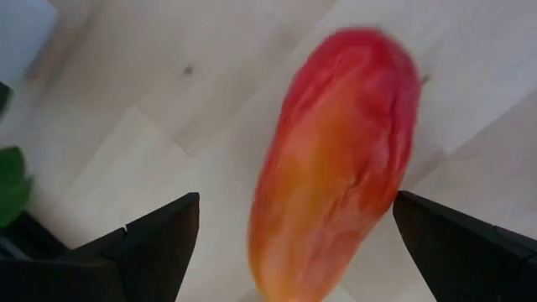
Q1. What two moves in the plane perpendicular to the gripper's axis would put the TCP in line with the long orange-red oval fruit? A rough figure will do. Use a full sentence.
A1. To aim the arm at the long orange-red oval fruit, jog it 0 inches to the right and 1 inch up.

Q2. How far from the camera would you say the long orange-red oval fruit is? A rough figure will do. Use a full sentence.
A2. From the lens, the long orange-red oval fruit is about 4 inches away.

